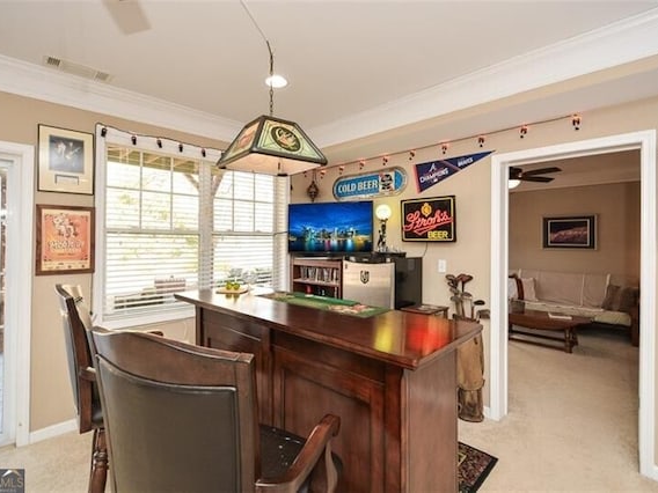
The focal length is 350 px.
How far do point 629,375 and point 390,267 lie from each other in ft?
10.5

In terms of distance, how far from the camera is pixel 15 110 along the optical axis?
2.57 meters

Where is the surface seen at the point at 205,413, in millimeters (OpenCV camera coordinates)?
(-293, 397, 829)

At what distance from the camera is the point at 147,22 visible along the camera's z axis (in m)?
2.06

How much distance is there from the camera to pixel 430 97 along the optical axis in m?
2.96

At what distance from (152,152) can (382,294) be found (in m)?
2.61

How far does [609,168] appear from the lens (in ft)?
19.1

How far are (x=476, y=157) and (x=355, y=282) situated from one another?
1679 mm

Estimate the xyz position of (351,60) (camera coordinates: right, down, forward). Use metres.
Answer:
(0.16, -1.32, 2.50)

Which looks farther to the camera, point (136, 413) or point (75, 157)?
point (75, 157)

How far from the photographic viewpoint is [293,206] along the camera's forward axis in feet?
14.6

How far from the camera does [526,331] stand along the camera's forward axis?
5.99m

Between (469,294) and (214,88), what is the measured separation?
290 cm

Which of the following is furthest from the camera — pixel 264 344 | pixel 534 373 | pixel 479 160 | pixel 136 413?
pixel 534 373

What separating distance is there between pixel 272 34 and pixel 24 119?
2.03 metres

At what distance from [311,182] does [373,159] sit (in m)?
1.04

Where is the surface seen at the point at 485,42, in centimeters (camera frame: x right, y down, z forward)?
(100, -131, 227)

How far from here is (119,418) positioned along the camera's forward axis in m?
0.96

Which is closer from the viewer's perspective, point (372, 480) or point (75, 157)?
point (372, 480)

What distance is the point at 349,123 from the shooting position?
3.62 metres

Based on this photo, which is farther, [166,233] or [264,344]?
[166,233]

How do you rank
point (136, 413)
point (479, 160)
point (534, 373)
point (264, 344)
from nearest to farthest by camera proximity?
point (136, 413) → point (264, 344) → point (479, 160) → point (534, 373)

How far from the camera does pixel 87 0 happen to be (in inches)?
73.5
